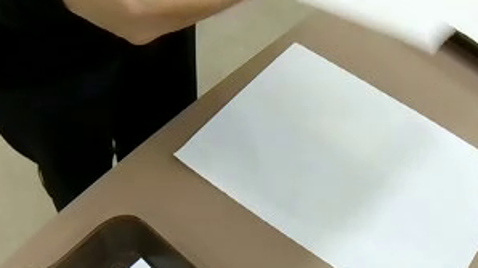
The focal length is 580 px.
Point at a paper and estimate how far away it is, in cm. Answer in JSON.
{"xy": [376, 190], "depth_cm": 57.0}
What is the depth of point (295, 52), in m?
0.651
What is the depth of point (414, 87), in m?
0.646
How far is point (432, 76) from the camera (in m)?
0.659
